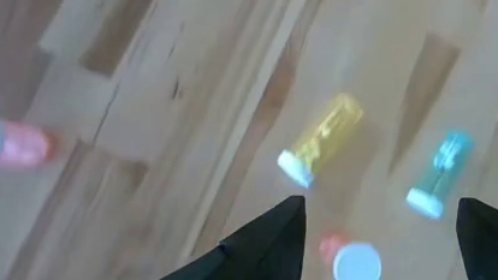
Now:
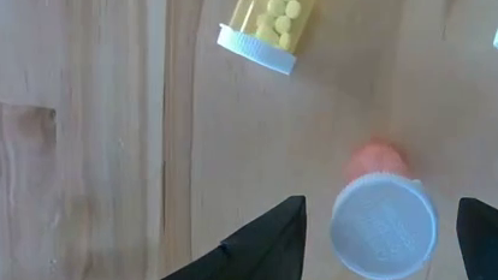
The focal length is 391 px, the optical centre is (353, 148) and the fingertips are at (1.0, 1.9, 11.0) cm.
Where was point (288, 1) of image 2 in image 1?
[313, 149]
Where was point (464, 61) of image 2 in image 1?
[390, 204]
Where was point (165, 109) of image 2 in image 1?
[222, 185]
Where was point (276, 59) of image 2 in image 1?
[307, 178]
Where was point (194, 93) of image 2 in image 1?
[243, 180]
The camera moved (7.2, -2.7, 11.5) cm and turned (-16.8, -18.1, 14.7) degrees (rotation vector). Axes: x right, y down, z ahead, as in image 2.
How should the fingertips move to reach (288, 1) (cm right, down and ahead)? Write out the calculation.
Same point in image 1: (313, 149)
Lens distortion: small
Without the rotation = (313, 149) rotated by (16.8, 18.1, -14.7) degrees = (425, 25)
Shift in x = 425 - 288 = 137 px
Pixels from centre = 425 - 353 = 72 px
Depth = (focal length * move right - pixels from centre * move ahead) / shift = (391 * 7.2 - 72 * 11.5) / 137 = (2815.2 - 828) / 137 = 1987.2 / 137 = 14.5 cm
Right of the camera = (x - centre x) * depth / focal length = (288 - 353) * 14.5 / 391 = -2.4 cm
Down from the camera = (y - centre y) * depth / focal length = (1 - 148) * 14.5 / 391 = -5.5 cm
Offset = (right, down, depth) - fingertips = (-2.4, -5.5, 14.5) - (1.0, 1.9, 11.0) = (-3.4, -7.4, 3.5) cm
If I closed now, would that point be between the fingertips? no
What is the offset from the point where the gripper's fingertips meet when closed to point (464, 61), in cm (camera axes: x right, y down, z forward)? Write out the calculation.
Same point in image 1: (390, 204)
Lens distortion: small
Without the rotation = (390, 204) rotated by (16.8, 18.1, -14.7) degrees = (522, 59)
Shift in x = 522 - 464 = 58 px
Pixels from centre = 522 - 353 = 169 px
Depth = (focal length * move right - pixels from centre * move ahead) / shift = (391 * 7.2 - 169 * 11.5) / 58 = (2815.2 - 1943.5) / 58 = 871.7 / 58 = 15.0 cm
Right of the camera = (x - centre x) * depth / focal length = (464 - 353) * 15.0 / 391 = 4.3 cm
Down from the camera = (y - centre y) * depth / focal length = (61 - 148) * 15.0 / 391 = -3.3 cm
Offset = (right, down, depth) - fingertips = (4.3, -3.3, 15.0) - (1.0, 1.9, 11.0) = (3.3, -5.2, 4.0) cm
If I closed now, would that point be between the fingertips? no
